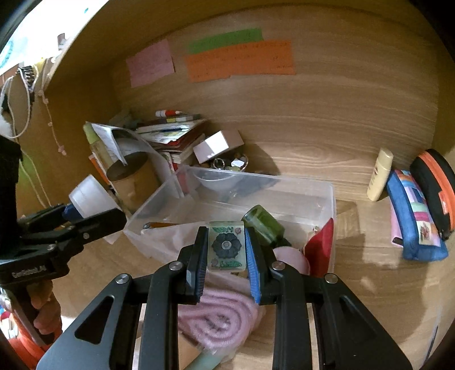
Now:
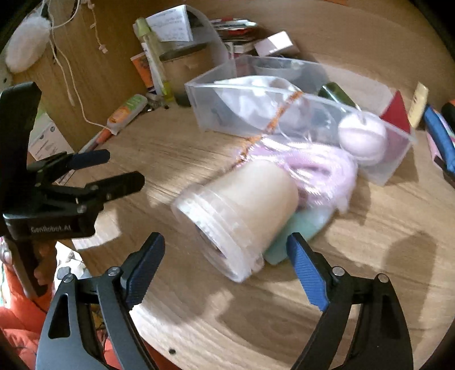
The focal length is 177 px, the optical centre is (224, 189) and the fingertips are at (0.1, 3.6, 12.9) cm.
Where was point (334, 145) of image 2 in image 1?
[245, 293]
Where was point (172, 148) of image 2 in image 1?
[126, 271]
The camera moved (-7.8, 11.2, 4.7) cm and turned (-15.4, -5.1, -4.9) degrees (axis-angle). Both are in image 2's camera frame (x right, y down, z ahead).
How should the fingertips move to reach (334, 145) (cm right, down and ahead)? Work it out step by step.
In image 1: (245, 293)
Lens distortion: too large to triangulate
Depth ≈ 14.7 cm
Right of the camera ≈ 11.0 cm
Down from the camera ≈ -4.5 cm
Offset = (right, down, depth) − fingertips = (11.0, -4.5, 14.7) − (0.1, 3.6, 12.9) = (10.9, -8.1, 1.8) cm
Would the fingertips close on that exact spot? no
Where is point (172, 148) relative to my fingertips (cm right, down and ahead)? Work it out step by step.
In image 1: (126, 271)
Lens distortion: too large to triangulate
Depth ≈ 23.6 cm
Right of the camera ≈ -7.4 cm
Down from the camera ≈ -5.9 cm
Offset = (right, down, depth) − fingertips = (-7.4, -5.9, 23.6) − (0.1, 3.6, 12.9) = (-7.5, -9.5, 10.7) cm
Would the fingertips close on that exact spot? no
